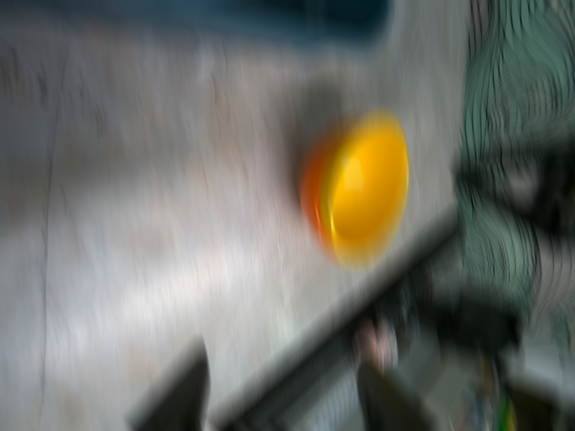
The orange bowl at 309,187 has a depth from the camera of 20.1 centimeters.
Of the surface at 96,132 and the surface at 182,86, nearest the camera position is the surface at 96,132.
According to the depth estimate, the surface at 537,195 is 18.3 centimeters from the camera.
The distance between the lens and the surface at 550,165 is 17.8 centimeters.
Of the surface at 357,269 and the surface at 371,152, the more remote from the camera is the surface at 357,269.
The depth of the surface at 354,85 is 28.6 centimeters.
